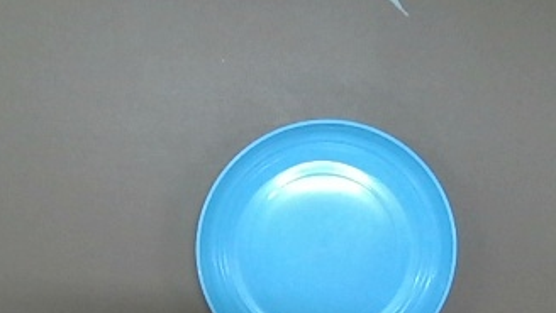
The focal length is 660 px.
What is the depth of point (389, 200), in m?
0.513
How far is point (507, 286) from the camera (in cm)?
52.7
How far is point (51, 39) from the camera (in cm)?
51.2
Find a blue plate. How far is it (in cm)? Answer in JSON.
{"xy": [328, 241], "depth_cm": 51.8}
